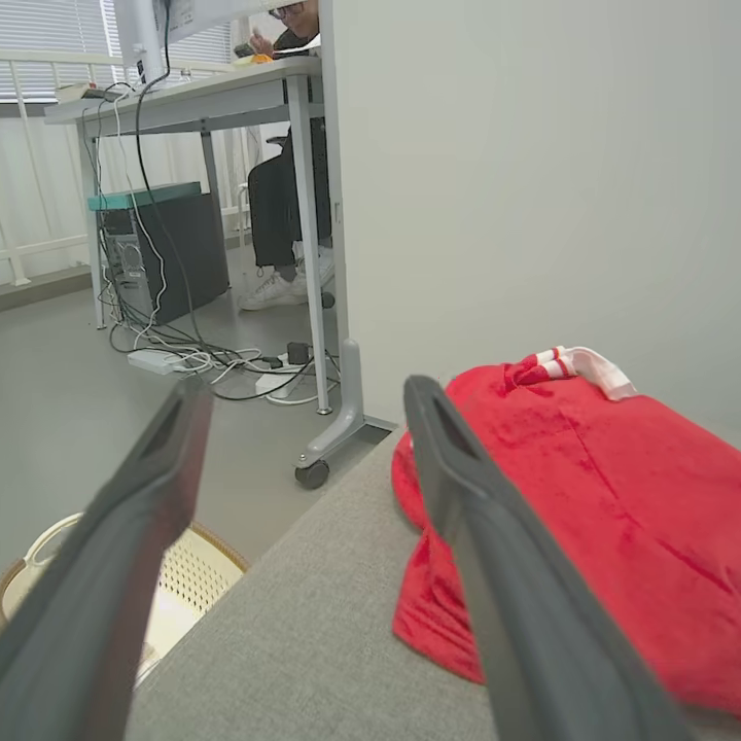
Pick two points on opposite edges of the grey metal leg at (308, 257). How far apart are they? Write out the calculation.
True size ≈ 75.2 cm
Edge pixels: (296, 76), (320, 413)
Size in pixels = √((320 − 296)² + (413 − 76)²) = 338 px
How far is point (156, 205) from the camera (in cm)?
186.4
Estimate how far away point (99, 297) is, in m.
2.030
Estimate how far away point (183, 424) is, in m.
0.087
